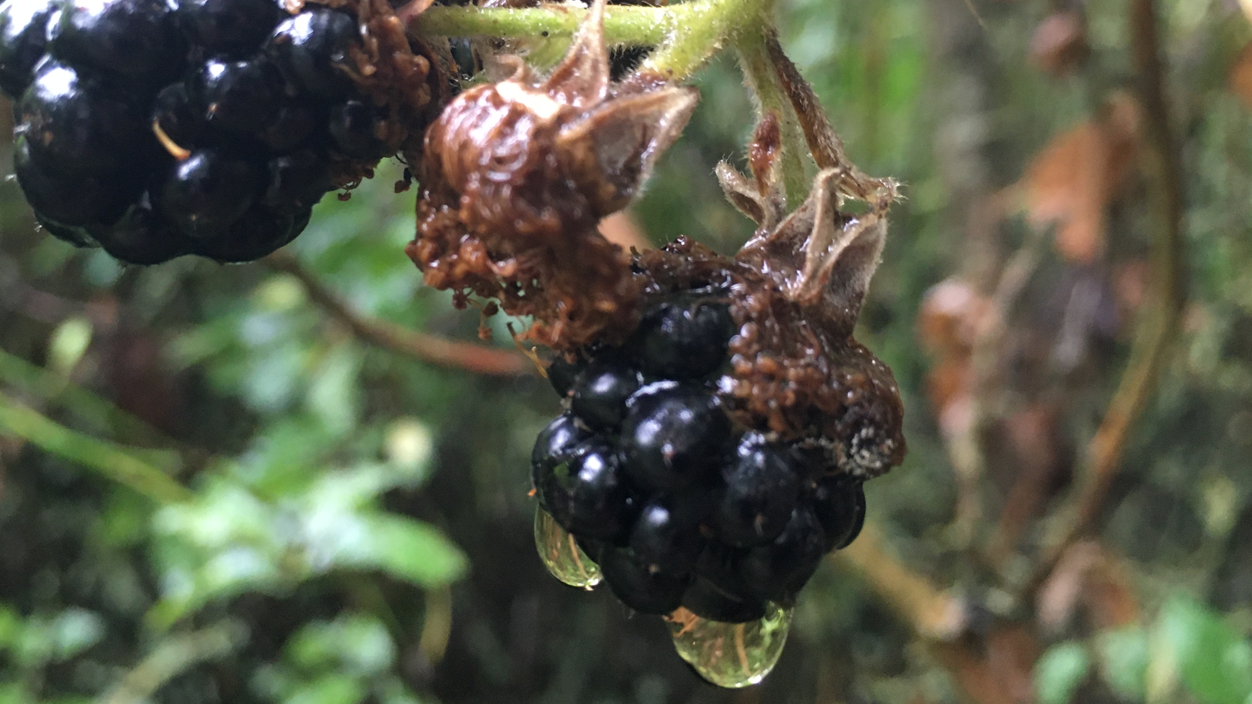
Input: As seen in the photo, which lies farther from the camera: the brown dried leaf located at <1082, 178> or the ripe black blackberry located at <205, 78>? Answer in a sentence.
Output: Between the brown dried leaf located at <1082, 178> and the ripe black blackberry located at <205, 78>, the one lying at greater depth is the brown dried leaf.
